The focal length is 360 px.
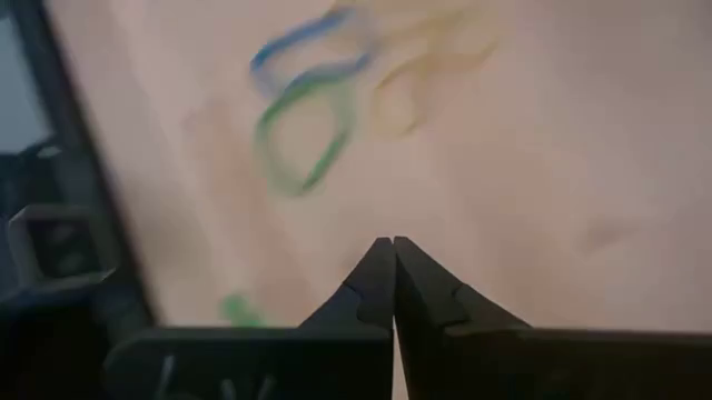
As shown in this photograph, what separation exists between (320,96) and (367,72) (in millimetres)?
29

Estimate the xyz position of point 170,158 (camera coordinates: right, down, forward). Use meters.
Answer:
(-0.114, -0.026, 0.222)

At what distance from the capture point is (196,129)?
0.220 metres

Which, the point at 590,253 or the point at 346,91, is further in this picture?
the point at 346,91

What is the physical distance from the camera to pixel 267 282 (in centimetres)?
20.3

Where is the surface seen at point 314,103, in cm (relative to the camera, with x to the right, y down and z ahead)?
(-2.3, -5.5, 20.7)

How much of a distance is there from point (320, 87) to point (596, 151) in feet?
0.483

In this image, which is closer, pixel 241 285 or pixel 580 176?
pixel 580 176

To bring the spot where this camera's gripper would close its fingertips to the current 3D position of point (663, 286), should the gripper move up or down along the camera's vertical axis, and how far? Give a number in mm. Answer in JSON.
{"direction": "down", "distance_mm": 21}

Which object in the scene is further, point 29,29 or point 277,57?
point 29,29

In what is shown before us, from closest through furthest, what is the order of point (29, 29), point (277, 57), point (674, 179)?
point (674, 179)
point (277, 57)
point (29, 29)

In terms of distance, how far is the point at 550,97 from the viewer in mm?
183

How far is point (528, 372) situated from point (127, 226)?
247mm

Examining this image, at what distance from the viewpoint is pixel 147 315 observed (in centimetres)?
21.5

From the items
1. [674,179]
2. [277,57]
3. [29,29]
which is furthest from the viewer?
[29,29]

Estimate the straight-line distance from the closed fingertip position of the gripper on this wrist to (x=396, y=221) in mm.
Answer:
84

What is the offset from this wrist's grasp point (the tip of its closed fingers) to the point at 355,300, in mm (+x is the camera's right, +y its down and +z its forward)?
(-11, 0, -43)

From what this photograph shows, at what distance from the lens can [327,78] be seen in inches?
8.12

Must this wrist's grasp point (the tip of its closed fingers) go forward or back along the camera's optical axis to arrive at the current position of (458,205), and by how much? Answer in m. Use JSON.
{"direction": "forward", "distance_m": 0.078}

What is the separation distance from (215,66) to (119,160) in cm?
8.7

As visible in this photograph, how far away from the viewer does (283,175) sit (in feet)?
0.678

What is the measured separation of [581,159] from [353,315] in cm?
16.6

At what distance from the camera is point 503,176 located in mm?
184

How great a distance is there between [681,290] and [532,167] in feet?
0.281

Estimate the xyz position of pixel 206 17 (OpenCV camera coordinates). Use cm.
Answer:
(-9.4, -11.6, 22.6)

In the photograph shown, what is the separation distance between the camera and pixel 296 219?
203mm

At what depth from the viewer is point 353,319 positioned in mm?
60
